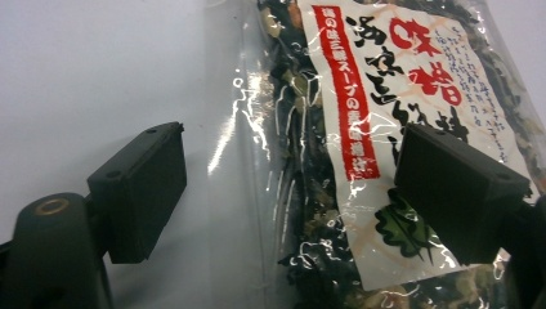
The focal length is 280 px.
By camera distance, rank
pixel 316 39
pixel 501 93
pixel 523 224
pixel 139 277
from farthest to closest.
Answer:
1. pixel 501 93
2. pixel 316 39
3. pixel 139 277
4. pixel 523 224

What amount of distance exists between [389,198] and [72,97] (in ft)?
0.382

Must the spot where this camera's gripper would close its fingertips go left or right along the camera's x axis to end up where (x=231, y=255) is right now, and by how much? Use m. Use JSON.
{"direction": "left", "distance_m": 0.019}

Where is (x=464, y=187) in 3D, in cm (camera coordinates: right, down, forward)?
(4.8, 0.8, 6.9)

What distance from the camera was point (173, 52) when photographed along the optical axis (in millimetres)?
115

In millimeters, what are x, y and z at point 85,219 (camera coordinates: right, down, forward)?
(-37, 13, 54)

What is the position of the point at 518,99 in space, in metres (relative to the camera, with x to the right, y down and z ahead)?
(0.137, -0.031, 0.155)

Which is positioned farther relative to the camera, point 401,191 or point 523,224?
point 401,191

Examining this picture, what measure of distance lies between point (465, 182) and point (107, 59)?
12.4 cm

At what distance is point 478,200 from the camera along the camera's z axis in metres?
0.066

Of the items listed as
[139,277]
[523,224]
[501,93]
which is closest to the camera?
[523,224]

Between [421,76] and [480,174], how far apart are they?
0.073 metres

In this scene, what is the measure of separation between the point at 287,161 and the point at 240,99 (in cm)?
3.5

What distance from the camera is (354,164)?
0.099 meters

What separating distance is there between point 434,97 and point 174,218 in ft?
0.386

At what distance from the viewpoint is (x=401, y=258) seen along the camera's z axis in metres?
0.090

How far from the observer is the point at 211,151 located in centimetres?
10.6

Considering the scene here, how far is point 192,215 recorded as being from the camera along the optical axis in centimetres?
9.7

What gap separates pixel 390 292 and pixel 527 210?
4.4 cm

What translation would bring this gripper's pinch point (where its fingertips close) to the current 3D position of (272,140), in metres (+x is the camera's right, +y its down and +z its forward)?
(-0.005, 0.000, -0.004)

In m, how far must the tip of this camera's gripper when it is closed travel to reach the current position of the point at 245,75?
0.034

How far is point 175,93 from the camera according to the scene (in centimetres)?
10.9

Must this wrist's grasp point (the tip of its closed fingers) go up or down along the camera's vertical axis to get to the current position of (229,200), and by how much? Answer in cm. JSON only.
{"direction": "down", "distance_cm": 2.1}

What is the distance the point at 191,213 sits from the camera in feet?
0.317

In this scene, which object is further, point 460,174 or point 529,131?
point 529,131

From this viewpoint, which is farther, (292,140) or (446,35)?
(446,35)

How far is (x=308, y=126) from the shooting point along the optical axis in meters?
0.100
